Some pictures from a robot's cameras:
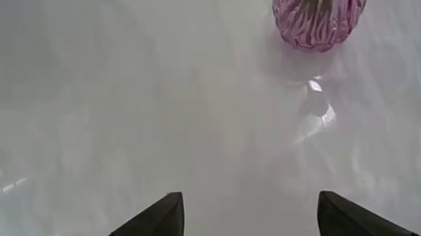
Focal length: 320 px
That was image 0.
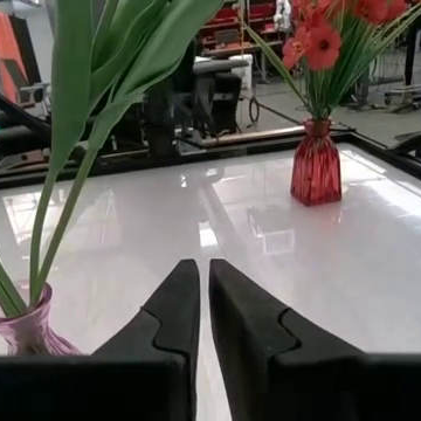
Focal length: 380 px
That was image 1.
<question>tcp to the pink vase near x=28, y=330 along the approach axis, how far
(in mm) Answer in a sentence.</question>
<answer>In the pointing direction, the distance still to close between the jaws and the pink vase near x=28, y=330 is 39 mm.</answer>
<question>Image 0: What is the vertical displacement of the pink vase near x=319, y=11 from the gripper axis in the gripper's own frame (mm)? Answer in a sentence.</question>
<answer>In the wrist view, the vertical jog that puts the tool tip in line with the pink vase near x=319, y=11 is 69 mm up.</answer>
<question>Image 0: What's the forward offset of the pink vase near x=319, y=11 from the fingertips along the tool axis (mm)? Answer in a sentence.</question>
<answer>The forward distance from the fingertips along the approach axis to the pink vase near x=319, y=11 is 131 mm.</answer>
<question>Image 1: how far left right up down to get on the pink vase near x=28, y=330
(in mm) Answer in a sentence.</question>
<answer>The sideways and vertical offset from the gripper's axis to the pink vase near x=28, y=330 is 71 mm to the left and 49 mm down.</answer>
